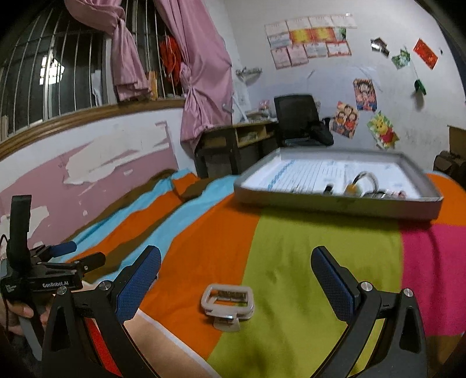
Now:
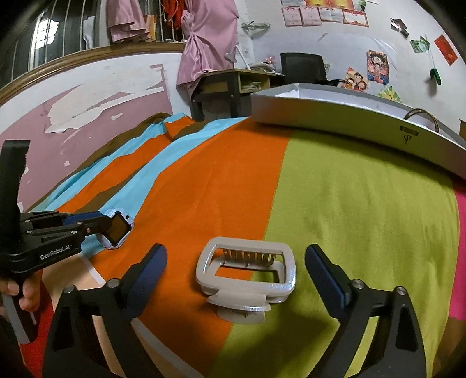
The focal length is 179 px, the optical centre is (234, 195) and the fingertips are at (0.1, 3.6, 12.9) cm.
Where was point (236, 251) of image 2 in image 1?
[224, 291]
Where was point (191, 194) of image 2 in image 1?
[196, 257]
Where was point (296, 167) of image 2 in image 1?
[263, 238]
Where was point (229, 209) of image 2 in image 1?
[219, 267]
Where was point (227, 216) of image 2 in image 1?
[219, 271]
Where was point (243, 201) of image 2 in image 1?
[228, 263]
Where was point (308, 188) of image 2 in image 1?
[269, 251]
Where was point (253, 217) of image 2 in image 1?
[234, 271]
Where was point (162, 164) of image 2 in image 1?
[176, 228]
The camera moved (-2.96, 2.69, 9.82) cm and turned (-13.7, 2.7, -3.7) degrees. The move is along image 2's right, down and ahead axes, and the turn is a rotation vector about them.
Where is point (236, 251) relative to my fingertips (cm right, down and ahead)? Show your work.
Same point in image 1: (224, 291)
Lens distortion: too large to triangulate
Depth ≈ 10.9 cm
Right of the camera = (x - centre x) × depth / focal length = (236 - 234) × 10.9 / 179 = 0.1 cm
Down from the camera = (y - centre y) × depth / focal length = (251 - 195) × 10.9 / 179 = 3.4 cm
Offset = (right, down, depth) - fingertips = (0.1, 3.4, 10.9) - (0.1, 3.6, 12.9) = (0.0, -0.2, -2.0) cm
Is that point where the fingertips would close? yes
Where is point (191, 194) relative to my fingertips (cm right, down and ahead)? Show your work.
Same point in image 1: (196, 257)
Lens distortion: too large to triangulate
Depth ≈ 16.7 cm
Right of the camera = (x - centre x) × depth / focal length = (191 - 234) × 16.7 / 179 = -4.0 cm
Down from the camera = (y - centre y) × depth / focal length = (194 - 195) × 16.7 / 179 = -0.1 cm
Offset = (right, down, depth) - fingertips = (-4.0, -0.1, 16.7) - (0.1, 3.6, 12.9) = (-4.1, -3.7, 3.8) cm
Is that point where the fingertips would close? no
